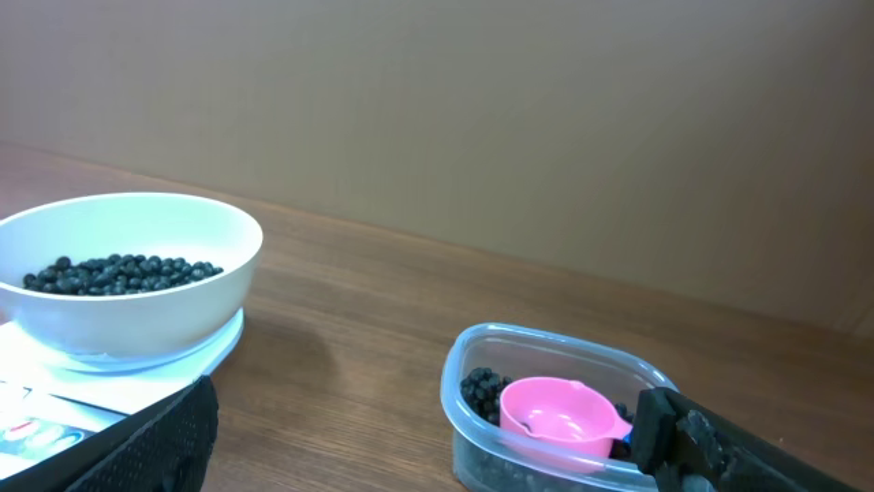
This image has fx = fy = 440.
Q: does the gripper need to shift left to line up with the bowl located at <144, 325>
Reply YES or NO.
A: YES
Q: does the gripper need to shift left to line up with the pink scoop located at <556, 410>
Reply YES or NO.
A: NO
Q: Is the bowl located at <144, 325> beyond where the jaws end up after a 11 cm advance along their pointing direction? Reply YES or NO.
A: YES
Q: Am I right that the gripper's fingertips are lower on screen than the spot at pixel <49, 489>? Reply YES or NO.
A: NO
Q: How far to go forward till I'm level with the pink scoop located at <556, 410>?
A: about 0.163 m
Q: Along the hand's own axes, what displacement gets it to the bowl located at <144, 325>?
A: left by 0.173 m, then down by 0.081 m, then forward by 0.145 m
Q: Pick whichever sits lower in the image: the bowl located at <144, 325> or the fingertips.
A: the fingertips
